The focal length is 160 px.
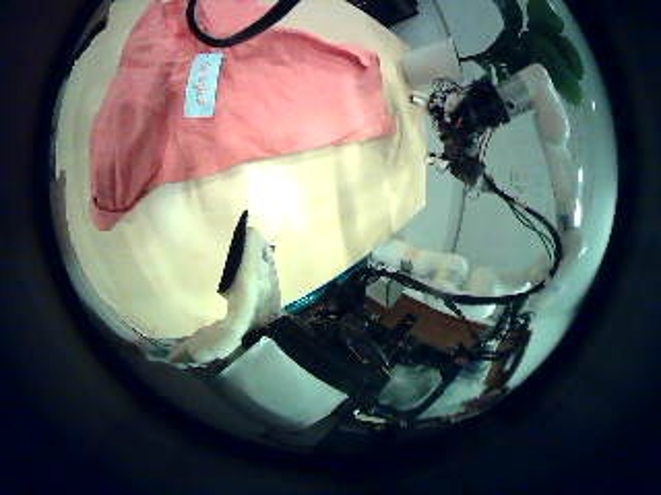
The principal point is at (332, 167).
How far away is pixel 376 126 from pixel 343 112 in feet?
0.38

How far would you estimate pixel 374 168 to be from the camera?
0.41 m

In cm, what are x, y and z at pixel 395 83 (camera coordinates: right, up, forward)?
(21.3, 28.4, 47.0)

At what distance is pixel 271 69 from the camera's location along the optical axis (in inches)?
8.22

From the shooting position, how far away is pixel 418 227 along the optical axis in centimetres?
120.5

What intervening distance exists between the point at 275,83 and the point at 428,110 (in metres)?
0.31

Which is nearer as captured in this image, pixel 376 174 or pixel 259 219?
pixel 259 219

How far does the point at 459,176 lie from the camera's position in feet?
0.97

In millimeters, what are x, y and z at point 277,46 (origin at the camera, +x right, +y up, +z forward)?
(-85, 187, 195)

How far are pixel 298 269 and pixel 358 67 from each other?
0.47m

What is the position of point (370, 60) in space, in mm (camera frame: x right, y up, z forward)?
(89, 250, 318)

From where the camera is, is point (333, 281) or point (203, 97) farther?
point (333, 281)

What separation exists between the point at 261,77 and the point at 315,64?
4.32 inches

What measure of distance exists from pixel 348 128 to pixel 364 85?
13.8 cm

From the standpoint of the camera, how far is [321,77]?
10.60 inches

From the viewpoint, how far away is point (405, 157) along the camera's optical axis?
0.53m

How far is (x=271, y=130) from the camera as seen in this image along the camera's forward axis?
21.0 centimetres

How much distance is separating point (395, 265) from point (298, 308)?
32.5 cm

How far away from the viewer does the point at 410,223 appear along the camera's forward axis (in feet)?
4.14

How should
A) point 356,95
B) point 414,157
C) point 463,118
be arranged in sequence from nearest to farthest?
1. point 463,118
2. point 356,95
3. point 414,157

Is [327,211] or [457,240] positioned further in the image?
[457,240]

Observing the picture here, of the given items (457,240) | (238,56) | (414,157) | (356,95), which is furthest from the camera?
(457,240)

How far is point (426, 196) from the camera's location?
3.674 feet
